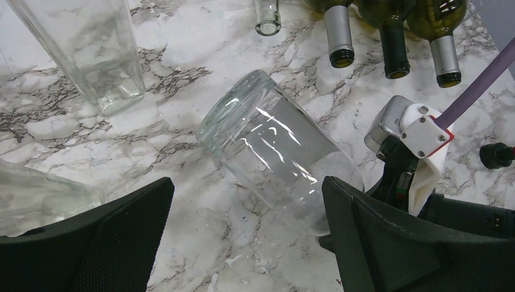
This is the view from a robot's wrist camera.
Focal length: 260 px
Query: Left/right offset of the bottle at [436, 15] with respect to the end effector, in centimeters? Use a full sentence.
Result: The left-right offset of the bottle at [436, 15] with respect to the end effector is 26.6 cm to the right.
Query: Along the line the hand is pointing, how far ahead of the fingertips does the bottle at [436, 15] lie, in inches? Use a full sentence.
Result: Only counting the approach direction, the bottle at [436, 15] is forward of the fingertip plane by 12.1 in.
